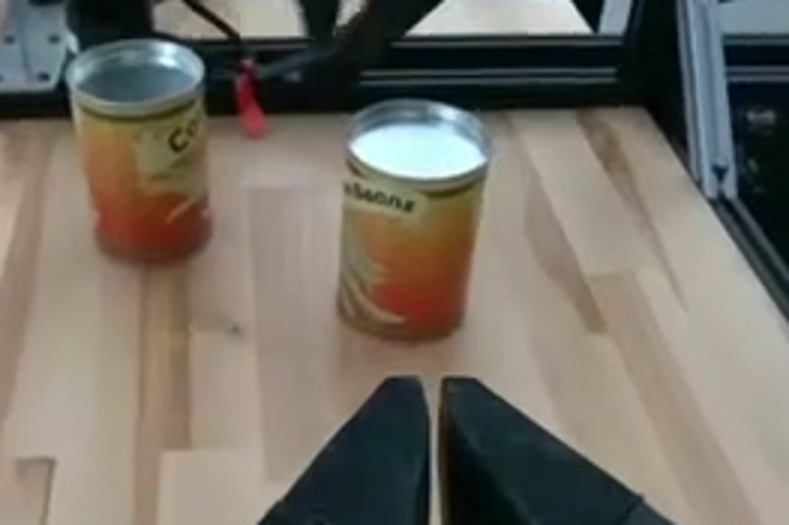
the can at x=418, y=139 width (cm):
6.2
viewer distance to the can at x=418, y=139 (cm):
44.6
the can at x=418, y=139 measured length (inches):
4.5
